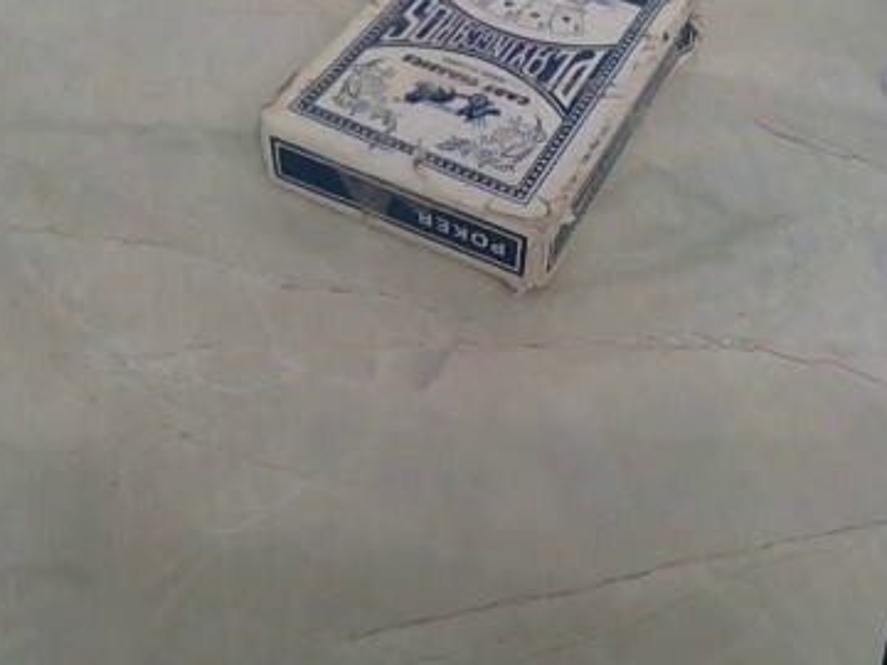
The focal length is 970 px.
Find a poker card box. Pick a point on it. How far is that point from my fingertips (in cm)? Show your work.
Where the fingertips would meet: pixel (413, 642), depth ≈ 9.3 cm
Poker card box: pixel (489, 94), depth ≈ 20.5 cm
Forward = object depth − fingertip depth = 20.5 − 9.3 = 11.2 cm
Right of the fingertips ≈ 1.7 cm
Down from the fingertips ≈ -7.4 cm
Straight-line distance = √(forward² + right² + down²) = √(11.2² + 1.7² + (-7.4)²) = 13.5 cm
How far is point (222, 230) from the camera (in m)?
0.207
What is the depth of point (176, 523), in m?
0.165
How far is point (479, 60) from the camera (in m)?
0.212
